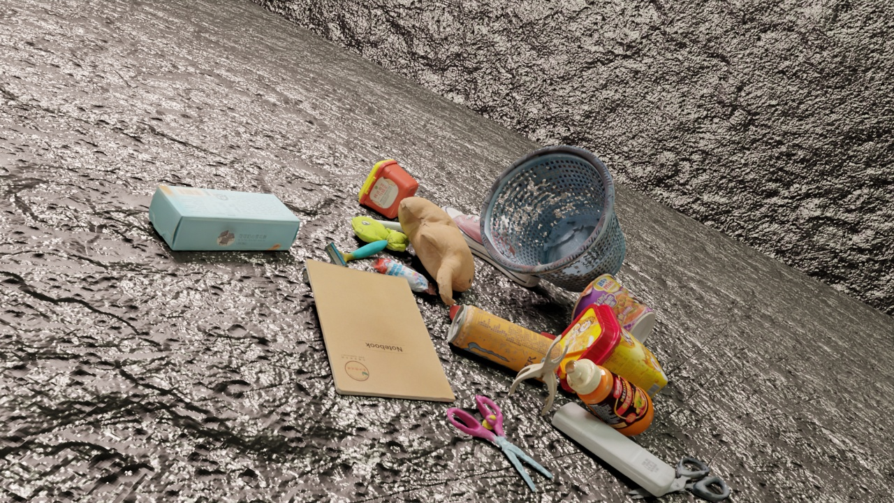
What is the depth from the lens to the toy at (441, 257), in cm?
99.2
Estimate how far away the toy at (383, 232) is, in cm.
103.9
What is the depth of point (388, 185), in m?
1.133
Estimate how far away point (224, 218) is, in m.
0.803
